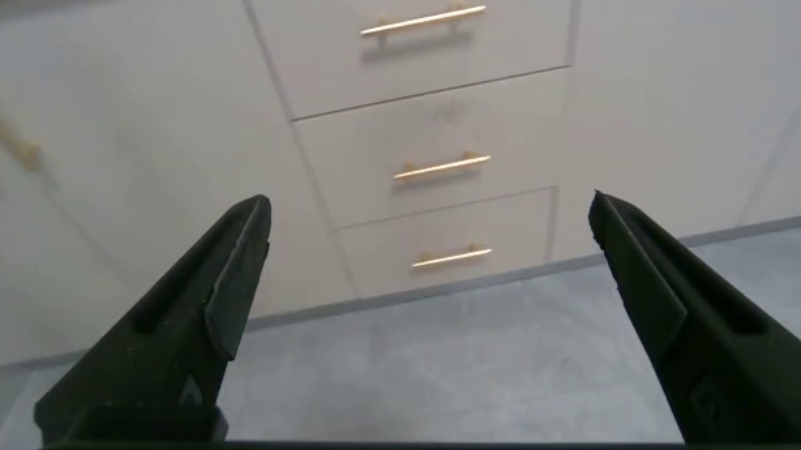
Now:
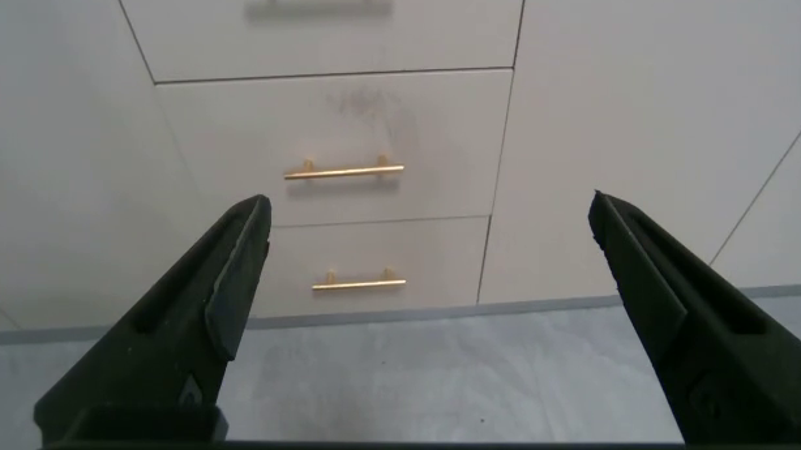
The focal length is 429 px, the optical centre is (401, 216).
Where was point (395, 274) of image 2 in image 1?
[480, 246]
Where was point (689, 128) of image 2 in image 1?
[717, 92]
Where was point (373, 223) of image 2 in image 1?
[459, 206]
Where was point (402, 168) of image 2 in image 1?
[484, 159]
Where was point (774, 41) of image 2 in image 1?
[781, 12]
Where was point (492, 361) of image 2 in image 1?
[567, 311]
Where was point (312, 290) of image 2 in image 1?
[412, 268]
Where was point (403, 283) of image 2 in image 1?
[487, 252]
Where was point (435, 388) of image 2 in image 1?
[522, 338]
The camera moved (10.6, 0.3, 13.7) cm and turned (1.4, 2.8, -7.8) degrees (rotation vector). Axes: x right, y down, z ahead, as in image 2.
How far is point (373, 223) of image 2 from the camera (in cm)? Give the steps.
Same point in image 1: (459, 206)
Lens distortion: small
Without the rotation = (459, 206) rotated by (-1.4, -2.8, 7.8) degrees = (438, 223)
Shift in x = 438 − 373 = 65 px
Pixels from centre = 438 − 401 = 37 px
Depth = (focal length × move right − pixels from centre × move ahead) / shift = (429 × 10.6 − 37 × 13.7) / 65 = (4547.4 − 506.9) / 65 = 4040.5 / 65 = 62.2 cm
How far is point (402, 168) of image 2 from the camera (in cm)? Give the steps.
Same point in image 1: (484, 159)
Lens distortion: small
Without the rotation = (484, 159) rotated by (-1.4, -2.8, 7.8) degrees = (468, 180)
Shift in x = 468 − 402 = 66 px
Pixels from centre = 468 − 401 = 67 px
Depth = (focal length × move right − pixels from centre × move ahead) / shift = (429 × 10.6 − 67 × 13.7) / 66 = (4547.4 − 917.9) / 66 = 3629.5 / 66 = 55.0 cm
